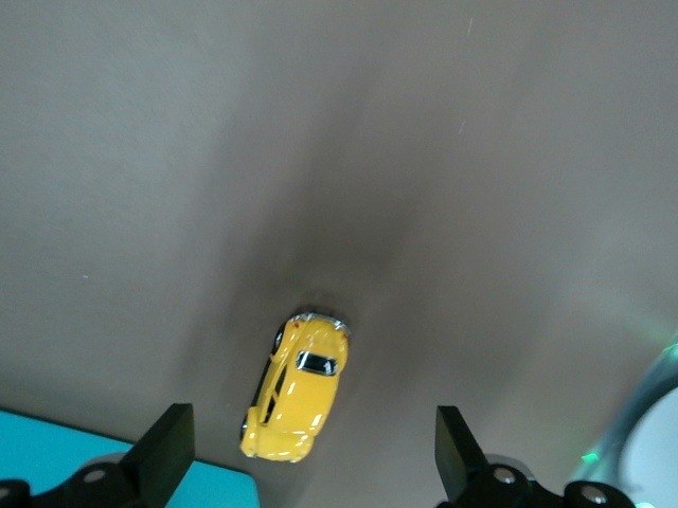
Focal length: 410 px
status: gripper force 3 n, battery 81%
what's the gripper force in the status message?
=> the gripper force is 3 n.
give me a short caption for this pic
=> yellow toy car near a gripper
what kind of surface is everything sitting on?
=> a plain grey surface
How much extra depth does the surface at (603, 292) have over the surface at (67, 113)? (Unit: centimetres)
=> 12.3 cm more distance.
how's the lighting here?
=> dim and uneven, with soft shadows
